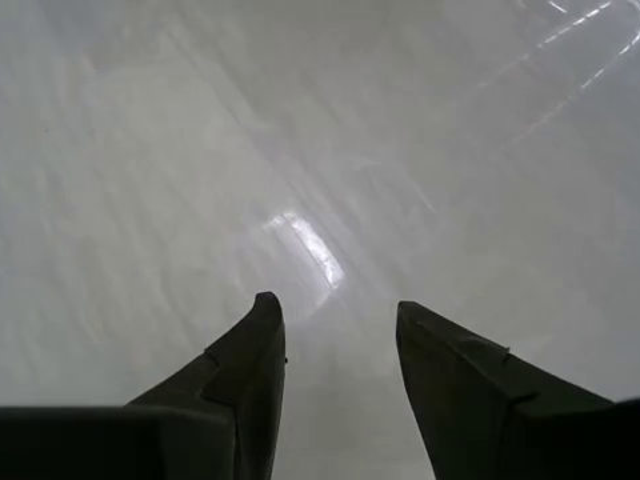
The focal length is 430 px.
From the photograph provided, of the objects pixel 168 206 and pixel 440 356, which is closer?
pixel 440 356

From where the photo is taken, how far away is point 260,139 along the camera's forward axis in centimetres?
18.1

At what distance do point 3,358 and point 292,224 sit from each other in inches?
4.53

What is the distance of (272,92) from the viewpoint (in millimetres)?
188

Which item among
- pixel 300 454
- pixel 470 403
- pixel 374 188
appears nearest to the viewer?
pixel 470 403

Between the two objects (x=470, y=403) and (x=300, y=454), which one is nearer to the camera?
(x=470, y=403)

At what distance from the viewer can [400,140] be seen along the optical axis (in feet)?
0.620

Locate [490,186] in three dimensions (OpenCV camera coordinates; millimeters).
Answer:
(73, -23, 188)

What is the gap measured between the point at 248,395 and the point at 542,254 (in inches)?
6.22

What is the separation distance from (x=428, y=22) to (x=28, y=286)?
0.691 ft

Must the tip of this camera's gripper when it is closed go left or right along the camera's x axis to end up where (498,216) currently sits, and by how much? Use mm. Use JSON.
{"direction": "right", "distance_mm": 69}

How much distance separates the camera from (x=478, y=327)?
0.169 m

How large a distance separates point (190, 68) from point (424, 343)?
0.525 ft

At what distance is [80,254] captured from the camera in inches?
6.25

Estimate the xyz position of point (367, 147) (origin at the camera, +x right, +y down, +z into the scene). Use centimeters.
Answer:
(2.0, -4.0, 18.6)

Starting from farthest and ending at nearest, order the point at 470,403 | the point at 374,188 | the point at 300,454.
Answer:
the point at 374,188
the point at 300,454
the point at 470,403

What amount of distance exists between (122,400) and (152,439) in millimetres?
133

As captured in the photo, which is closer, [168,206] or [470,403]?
[470,403]

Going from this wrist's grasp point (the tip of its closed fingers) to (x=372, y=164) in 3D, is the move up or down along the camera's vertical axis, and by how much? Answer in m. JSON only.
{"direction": "up", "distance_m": 0.051}

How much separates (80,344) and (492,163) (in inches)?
7.18

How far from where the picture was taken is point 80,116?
17.4 cm

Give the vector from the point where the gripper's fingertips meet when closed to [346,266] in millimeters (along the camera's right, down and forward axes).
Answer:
(4, -9, 61)

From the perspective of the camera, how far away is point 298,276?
0.166 m

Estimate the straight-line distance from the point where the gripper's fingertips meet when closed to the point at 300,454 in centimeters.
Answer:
6.9

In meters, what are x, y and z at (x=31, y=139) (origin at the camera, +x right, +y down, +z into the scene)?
(-0.118, -0.041, 0.169)

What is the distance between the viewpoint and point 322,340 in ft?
0.527

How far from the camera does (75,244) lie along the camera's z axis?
6.28 inches
